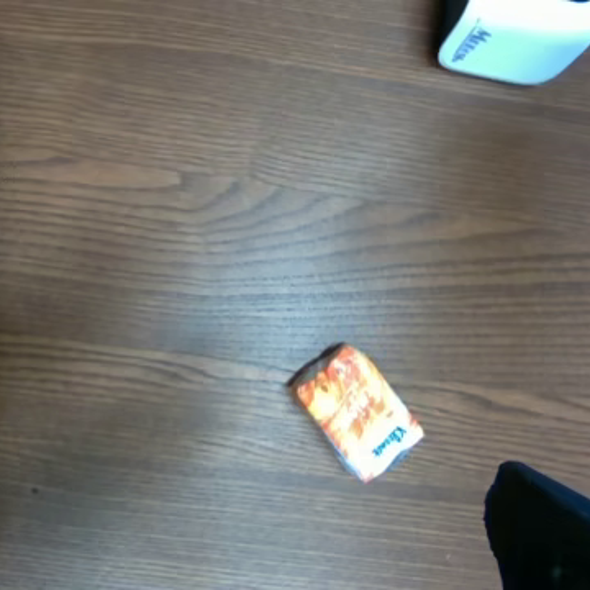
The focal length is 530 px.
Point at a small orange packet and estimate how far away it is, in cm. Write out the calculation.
Pixel: (354, 407)
Edges: (318, 359), (395, 462)
Apparent span = sqrt((395 - 318)^2 + (462 - 359)^2) = 129 px
Actual span ≈ 8.2 cm
Distance = focal length * actual span / apparent span = 530 * 8.2 / 129 = 33.7 cm
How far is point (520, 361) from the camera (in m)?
0.378
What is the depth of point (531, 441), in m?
0.375
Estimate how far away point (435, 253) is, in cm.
37.7
